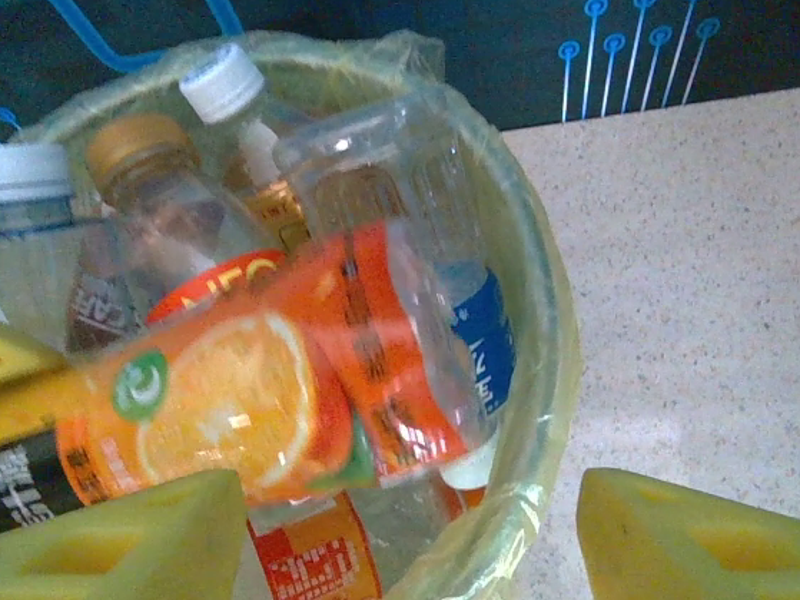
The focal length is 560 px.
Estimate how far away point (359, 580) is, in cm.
21.1
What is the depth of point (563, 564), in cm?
38.2
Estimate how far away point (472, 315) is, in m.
0.198
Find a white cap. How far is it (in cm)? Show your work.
Position in the image: (225, 82)
Endpoints: (192, 107), (251, 62)
Size in the image = √((251 − 192)² + (107 − 62)²) = 74 px
True size ≈ 2.9 cm
Depth = focal length × true size ÷ size in the image = 560 × 2.9 ÷ 74 = 21.9 cm
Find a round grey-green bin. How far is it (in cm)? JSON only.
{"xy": [461, 582], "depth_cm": 14.3}
